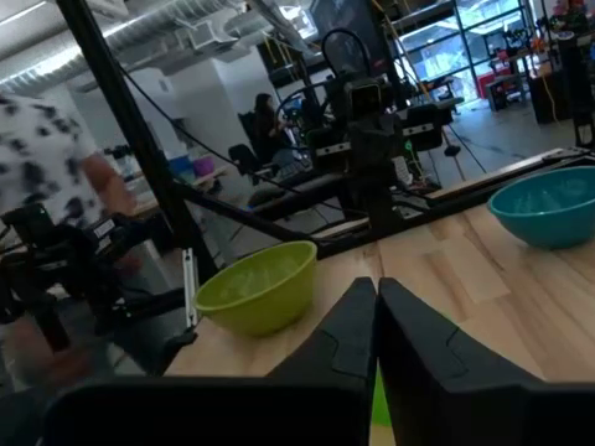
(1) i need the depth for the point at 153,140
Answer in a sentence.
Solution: That's 75.7 cm.
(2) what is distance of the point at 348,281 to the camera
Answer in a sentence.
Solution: Its depth is about 61.5 cm.
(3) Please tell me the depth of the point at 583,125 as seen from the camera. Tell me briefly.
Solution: Roughly 324.9 cm from the viewpoint.
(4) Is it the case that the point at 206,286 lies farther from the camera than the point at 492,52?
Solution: no
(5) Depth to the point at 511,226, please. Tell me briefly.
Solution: About 46.2 cm.
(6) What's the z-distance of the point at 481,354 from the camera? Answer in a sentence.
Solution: The camera is 6.3 cm from the point at 481,354.
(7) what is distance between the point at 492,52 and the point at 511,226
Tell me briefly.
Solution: Somewhere around 502.7 cm.
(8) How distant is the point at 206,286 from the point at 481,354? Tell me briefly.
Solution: Estimated: 57.9 cm.
